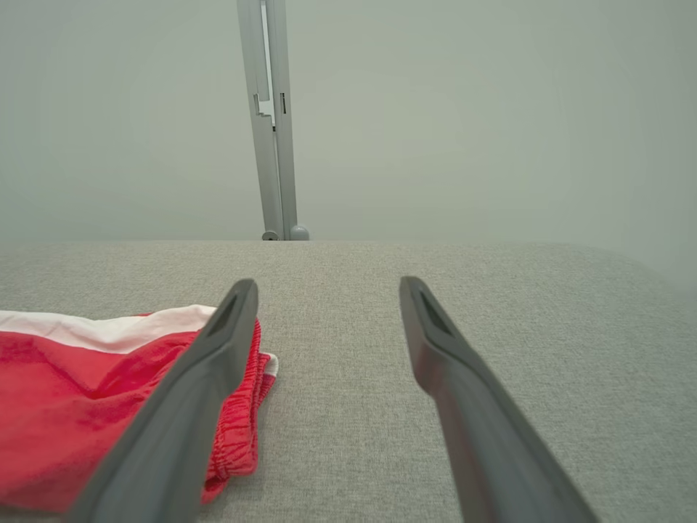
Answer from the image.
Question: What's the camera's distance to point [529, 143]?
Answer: About 67.5cm.

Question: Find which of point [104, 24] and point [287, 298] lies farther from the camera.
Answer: Point [104, 24] is further.

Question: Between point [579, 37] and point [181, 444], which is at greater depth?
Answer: My answer is point [579, 37].

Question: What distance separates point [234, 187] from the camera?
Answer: Depth: 69.6cm.

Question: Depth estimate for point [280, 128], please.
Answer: Its depth is about 65.4cm.

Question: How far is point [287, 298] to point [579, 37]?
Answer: Straight line: 63.6cm.

